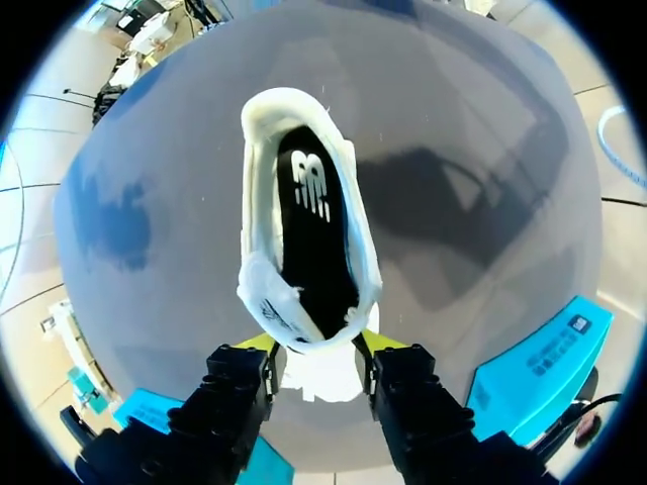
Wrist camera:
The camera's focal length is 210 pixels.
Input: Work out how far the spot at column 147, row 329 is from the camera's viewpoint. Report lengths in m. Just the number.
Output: 0.263
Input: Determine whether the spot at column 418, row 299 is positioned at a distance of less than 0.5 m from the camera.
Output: Yes
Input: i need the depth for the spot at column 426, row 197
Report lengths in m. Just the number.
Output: 0.203
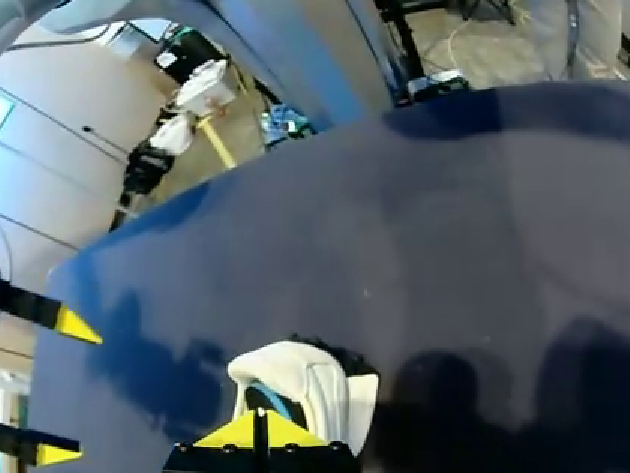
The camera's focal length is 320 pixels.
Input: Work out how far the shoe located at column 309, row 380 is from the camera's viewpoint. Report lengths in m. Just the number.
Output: 0.166
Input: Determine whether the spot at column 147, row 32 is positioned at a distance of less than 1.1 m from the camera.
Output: No
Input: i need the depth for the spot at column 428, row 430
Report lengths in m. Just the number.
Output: 0.209
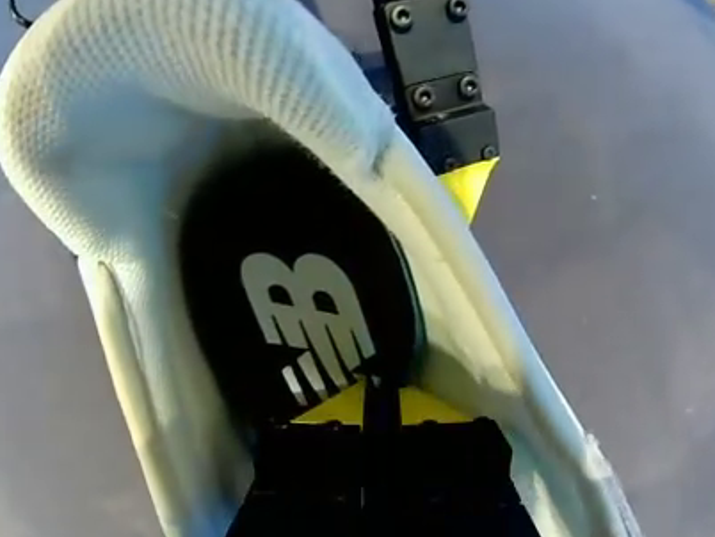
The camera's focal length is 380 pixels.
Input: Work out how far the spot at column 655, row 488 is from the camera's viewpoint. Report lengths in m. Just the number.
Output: 0.133
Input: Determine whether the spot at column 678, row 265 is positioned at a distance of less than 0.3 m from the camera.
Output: Yes
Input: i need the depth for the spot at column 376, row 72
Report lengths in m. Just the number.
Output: 0.146
